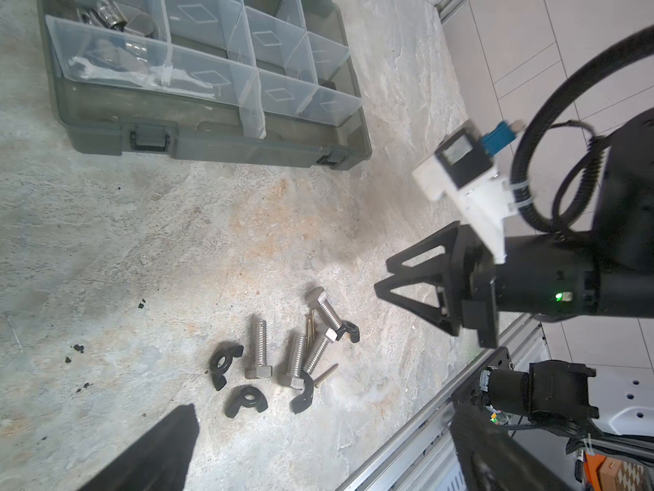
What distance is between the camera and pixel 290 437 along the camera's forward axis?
26.8 cm

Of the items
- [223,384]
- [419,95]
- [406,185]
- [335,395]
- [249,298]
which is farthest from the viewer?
[419,95]

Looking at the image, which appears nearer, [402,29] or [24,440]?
[24,440]

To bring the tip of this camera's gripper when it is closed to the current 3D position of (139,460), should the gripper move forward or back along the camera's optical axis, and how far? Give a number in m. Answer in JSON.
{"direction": "back", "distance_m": 0.028}

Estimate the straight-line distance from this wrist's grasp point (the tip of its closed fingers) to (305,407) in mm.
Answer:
208

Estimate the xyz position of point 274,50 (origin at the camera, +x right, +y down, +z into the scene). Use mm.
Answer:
(-64, -218, 343)

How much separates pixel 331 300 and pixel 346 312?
26 millimetres

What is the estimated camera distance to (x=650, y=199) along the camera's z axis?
0.462ft

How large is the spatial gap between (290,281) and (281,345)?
65 mm

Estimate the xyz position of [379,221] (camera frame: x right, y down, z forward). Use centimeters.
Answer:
(7.8, -3.2, 41.6)

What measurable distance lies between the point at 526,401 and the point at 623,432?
4.02 inches

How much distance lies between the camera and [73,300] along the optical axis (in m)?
0.199

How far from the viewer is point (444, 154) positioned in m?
0.204

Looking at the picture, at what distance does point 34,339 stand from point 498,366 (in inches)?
25.02

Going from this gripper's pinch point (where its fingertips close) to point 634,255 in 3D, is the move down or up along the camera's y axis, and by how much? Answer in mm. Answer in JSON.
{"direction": "up", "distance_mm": 51}

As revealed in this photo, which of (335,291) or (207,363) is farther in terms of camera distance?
(335,291)

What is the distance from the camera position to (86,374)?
0.634 feet

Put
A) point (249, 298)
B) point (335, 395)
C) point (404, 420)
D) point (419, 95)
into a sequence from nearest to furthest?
point (249, 298)
point (335, 395)
point (404, 420)
point (419, 95)

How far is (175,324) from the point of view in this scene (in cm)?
23.4

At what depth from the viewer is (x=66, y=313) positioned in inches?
7.70

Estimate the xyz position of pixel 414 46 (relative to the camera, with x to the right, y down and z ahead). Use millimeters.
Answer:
(183, -388, 600)

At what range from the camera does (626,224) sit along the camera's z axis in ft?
0.518

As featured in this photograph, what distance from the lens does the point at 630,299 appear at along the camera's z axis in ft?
0.583

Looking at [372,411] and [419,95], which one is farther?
[419,95]

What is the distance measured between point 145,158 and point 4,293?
0.135m

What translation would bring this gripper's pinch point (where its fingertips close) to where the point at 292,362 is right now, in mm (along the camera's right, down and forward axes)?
(-35, 56, 183)

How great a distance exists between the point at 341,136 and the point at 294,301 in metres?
0.233
